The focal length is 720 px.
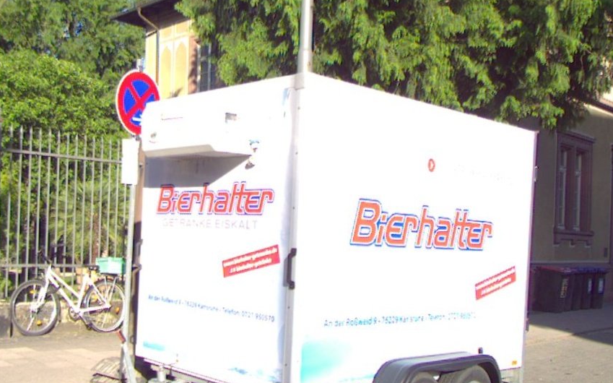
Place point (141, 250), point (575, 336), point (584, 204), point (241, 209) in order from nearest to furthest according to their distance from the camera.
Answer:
point (241, 209), point (141, 250), point (575, 336), point (584, 204)

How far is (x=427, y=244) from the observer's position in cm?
567

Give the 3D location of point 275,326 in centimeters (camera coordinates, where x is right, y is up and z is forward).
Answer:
(-21, -86, 474)

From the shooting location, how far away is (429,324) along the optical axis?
5.71 m

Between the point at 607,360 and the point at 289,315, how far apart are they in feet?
24.2

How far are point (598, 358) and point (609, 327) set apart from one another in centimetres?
451

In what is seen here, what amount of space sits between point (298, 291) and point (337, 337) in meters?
0.48

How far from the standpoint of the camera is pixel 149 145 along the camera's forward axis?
206 inches

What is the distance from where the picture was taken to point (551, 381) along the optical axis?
28.4 feet

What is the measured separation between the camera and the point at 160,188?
18.8 feet

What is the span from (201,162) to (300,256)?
4.01 ft

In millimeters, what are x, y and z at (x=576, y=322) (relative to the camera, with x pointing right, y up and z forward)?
(5226, -2533, 15211)

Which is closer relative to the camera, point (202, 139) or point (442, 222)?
point (202, 139)

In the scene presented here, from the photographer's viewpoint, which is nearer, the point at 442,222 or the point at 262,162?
the point at 262,162

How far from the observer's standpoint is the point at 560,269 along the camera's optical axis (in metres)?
18.5

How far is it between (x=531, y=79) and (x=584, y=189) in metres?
9.04

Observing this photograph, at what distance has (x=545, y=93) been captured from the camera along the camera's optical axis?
583 inches

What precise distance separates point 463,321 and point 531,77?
9.53m

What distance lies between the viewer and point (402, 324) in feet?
17.8

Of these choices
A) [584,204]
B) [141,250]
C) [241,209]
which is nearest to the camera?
[241,209]

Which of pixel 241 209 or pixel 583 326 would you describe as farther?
pixel 583 326

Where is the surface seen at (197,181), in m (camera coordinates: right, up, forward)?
(-0.83, 0.08, 5.40)

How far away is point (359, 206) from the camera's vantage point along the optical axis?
16.7 feet
